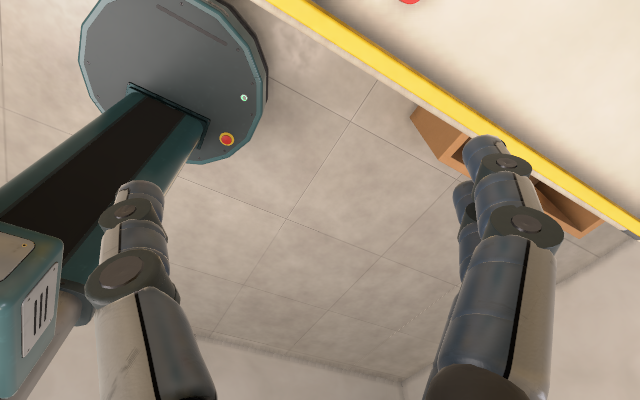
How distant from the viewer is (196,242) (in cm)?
164.8

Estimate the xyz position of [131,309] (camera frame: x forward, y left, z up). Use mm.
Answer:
(67, 41, -24)

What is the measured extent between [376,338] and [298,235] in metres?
1.22

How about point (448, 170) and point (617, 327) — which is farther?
point (617, 327)

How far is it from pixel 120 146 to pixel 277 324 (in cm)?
176.7

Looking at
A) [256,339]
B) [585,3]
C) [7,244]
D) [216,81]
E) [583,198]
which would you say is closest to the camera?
[7,244]

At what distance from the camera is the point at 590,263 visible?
6.115 ft

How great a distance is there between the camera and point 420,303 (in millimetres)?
2061

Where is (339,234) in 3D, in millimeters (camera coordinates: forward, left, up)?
(1647, -105, -185)

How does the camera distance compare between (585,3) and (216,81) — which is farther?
(216,81)

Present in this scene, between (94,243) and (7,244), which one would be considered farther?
(94,243)

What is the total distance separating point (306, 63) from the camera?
3.668 feet

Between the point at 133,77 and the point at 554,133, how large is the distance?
103.1cm

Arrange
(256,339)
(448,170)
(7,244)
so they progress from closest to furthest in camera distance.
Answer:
(7,244), (448,170), (256,339)

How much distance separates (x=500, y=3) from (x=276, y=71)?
2.938 ft

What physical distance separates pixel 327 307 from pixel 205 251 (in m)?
0.89

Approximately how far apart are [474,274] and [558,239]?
0.02 meters

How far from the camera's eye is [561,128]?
45.2cm

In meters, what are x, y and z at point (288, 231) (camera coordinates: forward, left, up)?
(1.621, 0.166, -0.166)

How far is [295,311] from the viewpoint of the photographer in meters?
2.07

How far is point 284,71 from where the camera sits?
1.13 meters

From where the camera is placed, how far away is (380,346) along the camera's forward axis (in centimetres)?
239.6

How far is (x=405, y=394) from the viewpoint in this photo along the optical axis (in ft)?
8.88
